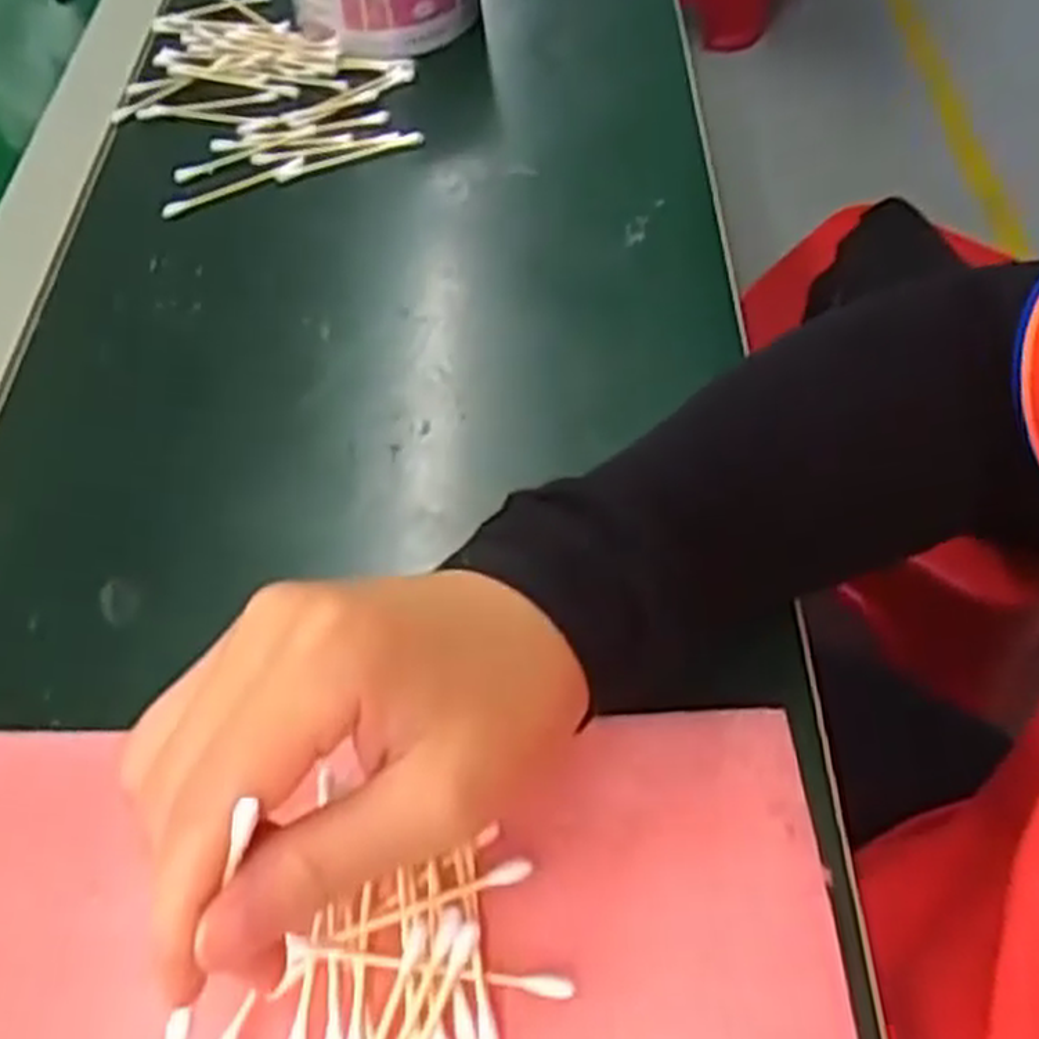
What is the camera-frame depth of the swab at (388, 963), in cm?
26.0
